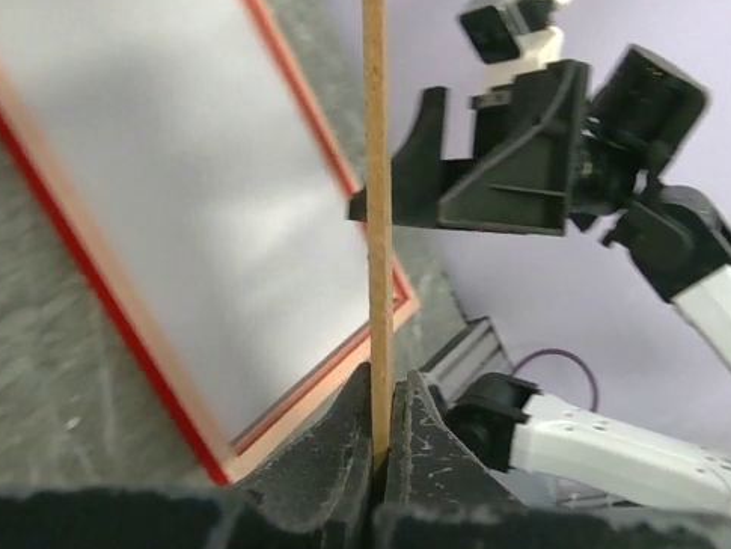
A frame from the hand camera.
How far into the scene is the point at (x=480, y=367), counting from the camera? Approx. 84.5 cm
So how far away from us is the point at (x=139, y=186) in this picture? Approx. 53.0 cm
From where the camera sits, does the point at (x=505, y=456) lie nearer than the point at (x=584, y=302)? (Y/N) Y
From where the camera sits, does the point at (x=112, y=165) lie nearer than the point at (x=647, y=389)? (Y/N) Y
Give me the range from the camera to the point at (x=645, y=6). Approx. 68.1 cm
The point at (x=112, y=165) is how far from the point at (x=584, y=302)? Approx. 56.9 cm
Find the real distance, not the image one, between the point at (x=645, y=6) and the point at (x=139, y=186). Approx. 54.5 cm
